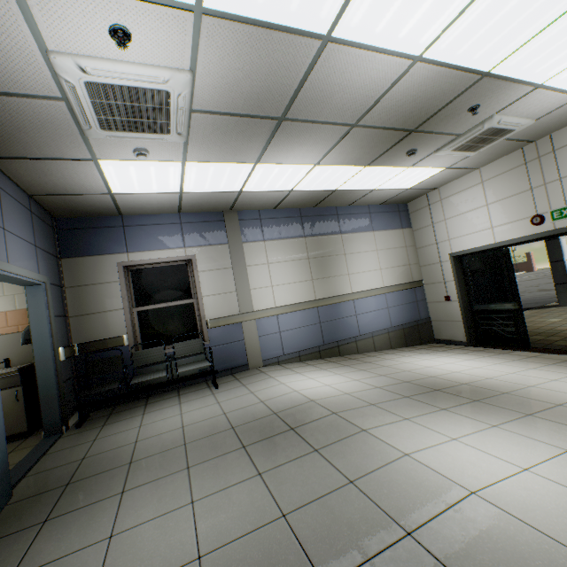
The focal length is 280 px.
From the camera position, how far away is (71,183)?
3.78m

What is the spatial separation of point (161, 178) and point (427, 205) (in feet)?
20.9

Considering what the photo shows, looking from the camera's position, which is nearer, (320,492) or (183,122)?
(320,492)

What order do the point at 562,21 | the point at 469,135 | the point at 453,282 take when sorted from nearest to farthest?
the point at 562,21, the point at 469,135, the point at 453,282

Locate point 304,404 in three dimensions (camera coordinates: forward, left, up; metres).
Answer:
(3.41, -0.25, -1.46)

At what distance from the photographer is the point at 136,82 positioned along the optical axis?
2311 mm

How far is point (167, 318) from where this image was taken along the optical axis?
5402 millimetres

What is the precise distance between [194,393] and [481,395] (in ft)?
13.3

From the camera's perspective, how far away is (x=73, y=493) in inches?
93.4

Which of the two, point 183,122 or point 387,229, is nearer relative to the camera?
point 183,122

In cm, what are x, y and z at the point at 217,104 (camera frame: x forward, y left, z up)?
(280, 65, 176)

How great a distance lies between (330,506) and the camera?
5.70 ft

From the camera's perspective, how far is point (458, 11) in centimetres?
223

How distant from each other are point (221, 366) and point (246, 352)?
1.85 feet

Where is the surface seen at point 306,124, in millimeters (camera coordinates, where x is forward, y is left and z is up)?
(3377, -269, 1894)

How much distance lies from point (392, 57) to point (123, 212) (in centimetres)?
462

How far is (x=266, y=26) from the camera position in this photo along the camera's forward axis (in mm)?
2098

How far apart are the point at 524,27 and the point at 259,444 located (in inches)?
175

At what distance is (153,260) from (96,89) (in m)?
3.32

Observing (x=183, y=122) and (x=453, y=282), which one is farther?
(x=453, y=282)

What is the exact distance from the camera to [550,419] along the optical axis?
2549 millimetres

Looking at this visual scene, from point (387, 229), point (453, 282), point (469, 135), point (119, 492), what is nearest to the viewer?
point (119, 492)

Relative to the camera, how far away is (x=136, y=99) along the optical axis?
2.48 metres
